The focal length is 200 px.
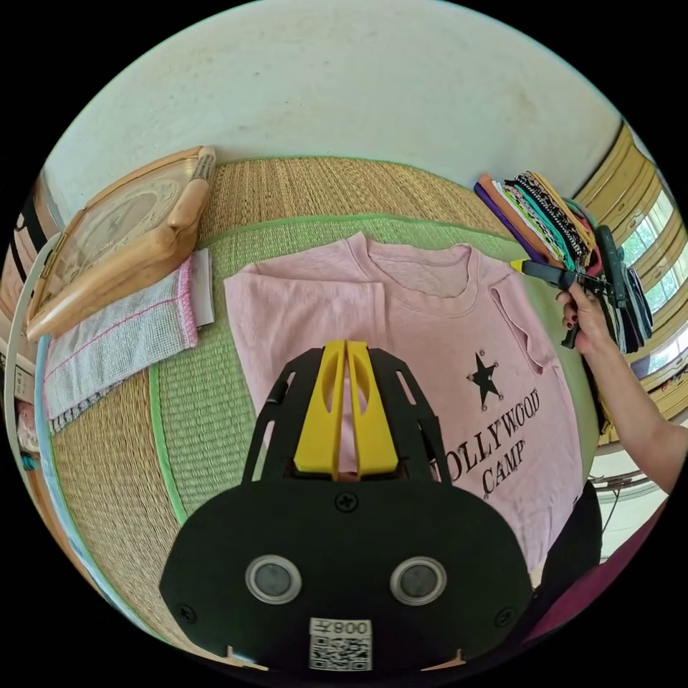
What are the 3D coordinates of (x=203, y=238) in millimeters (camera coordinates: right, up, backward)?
(-251, 194, -266)

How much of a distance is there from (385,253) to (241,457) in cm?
37.0

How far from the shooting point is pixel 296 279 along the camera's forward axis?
271 millimetres

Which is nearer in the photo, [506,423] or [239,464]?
[239,464]

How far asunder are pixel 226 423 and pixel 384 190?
59.4cm

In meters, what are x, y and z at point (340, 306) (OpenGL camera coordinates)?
(-0.008, 0.058, -0.268)

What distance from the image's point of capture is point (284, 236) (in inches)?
11.62

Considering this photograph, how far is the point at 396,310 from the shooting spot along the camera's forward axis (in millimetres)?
288

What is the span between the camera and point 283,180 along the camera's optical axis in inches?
14.10

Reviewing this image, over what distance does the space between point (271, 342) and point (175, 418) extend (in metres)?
0.152

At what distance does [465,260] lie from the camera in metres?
0.386

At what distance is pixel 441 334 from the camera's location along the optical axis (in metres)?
0.294

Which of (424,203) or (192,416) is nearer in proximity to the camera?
(192,416)

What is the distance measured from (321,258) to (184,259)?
0.707ft

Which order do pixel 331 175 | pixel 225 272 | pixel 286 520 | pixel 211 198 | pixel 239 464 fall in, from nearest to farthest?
pixel 286 520 < pixel 239 464 < pixel 225 272 < pixel 211 198 < pixel 331 175

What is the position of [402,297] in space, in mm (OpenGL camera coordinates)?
(88, 81, -300)

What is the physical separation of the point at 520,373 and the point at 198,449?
548 millimetres

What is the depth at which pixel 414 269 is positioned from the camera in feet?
1.083

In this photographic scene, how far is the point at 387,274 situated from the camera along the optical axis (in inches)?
12.13

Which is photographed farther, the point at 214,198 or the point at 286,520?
the point at 214,198

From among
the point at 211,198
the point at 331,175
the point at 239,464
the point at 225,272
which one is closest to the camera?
the point at 239,464

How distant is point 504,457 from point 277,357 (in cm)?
39.1

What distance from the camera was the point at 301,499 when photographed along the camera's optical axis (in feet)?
0.154
